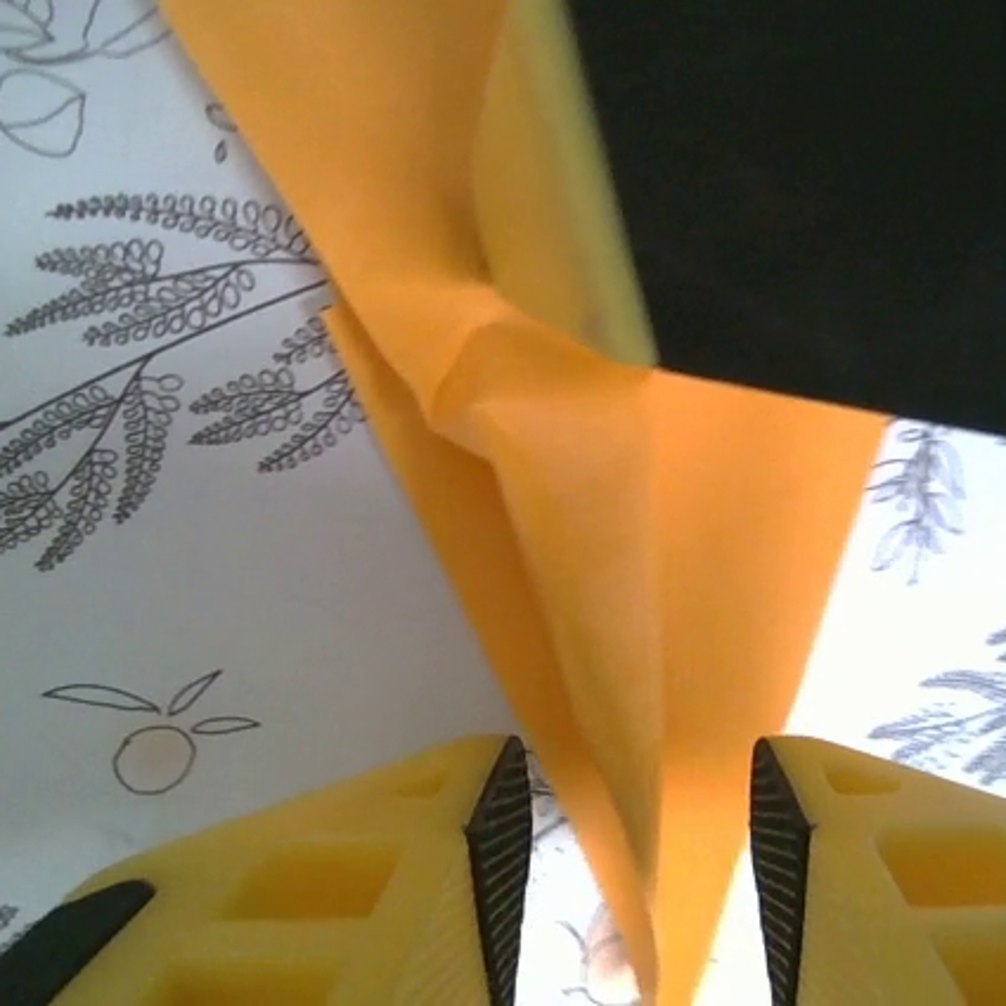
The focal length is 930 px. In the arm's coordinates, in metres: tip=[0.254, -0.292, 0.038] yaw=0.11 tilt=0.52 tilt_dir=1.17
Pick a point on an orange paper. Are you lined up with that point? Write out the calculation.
Orange paper: at (640, 526)
Where the gripper would land: (597, 720)
Offset right in the image ≈ 0.006 m
Offset up in the image ≈ 0.024 m
Image right, in the arm's axes = (cos(yaw), sin(yaw)) = (cos(0.11), sin(0.11)) = (0.994, 0.110)
Image up, in the arm's axes = (-sin(yaw), cos(yaw)) = (-0.110, 0.994)
Move = offset right · image right + offset up · image up = 0.006 · (0.994, 0.110) + 0.024 · (-0.110, 0.994) = (0.003, 0.025) m
Target = tip + move = (0.254, -0.292) + (0.003, 0.025) = (0.257, -0.267) m
Length of the move = √(0.003² + 0.025²) = 0.025 m
Lined up (within 0.02 m)? 0.025 ≥ 0.02, so no
